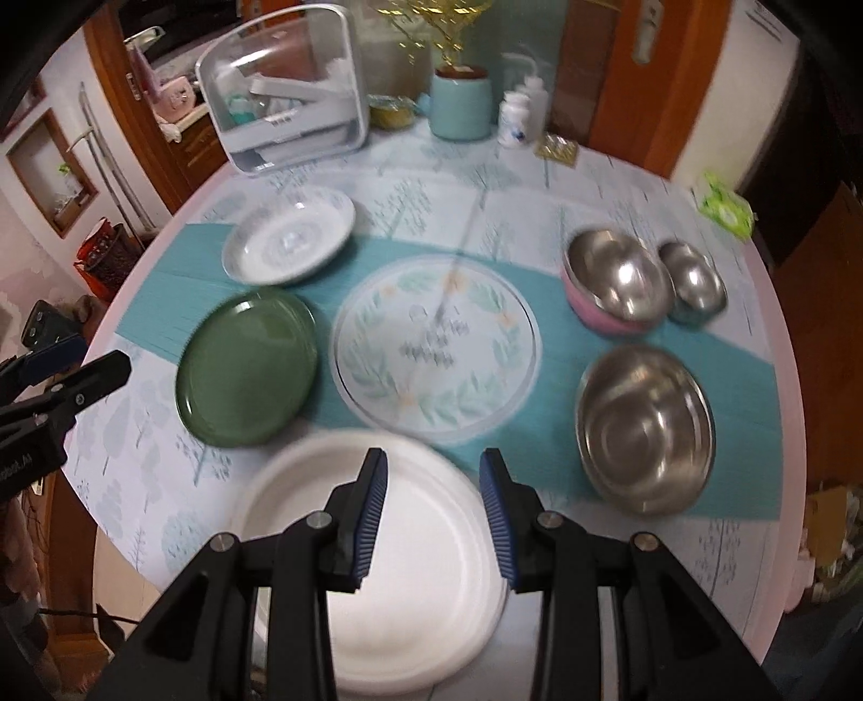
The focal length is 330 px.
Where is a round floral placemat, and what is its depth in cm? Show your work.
Location: (434, 345)
Opposite edges: (336, 317), (537, 377)
Size in pixels = √((537 - 336)² + (377 - 317)²) = 210 px
Real size ≈ 20.5 cm
Depth = focal length · real size / size in pixels = 330 · 20.5 / 210 = 32.2 cm
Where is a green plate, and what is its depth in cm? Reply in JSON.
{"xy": [246, 367], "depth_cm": 29.8}
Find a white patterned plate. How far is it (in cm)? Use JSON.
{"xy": [288, 242], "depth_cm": 36.5}
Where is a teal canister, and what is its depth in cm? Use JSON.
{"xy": [461, 102], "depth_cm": 39.9}
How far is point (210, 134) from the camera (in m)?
0.907
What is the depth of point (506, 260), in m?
0.350
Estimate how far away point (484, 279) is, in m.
0.339
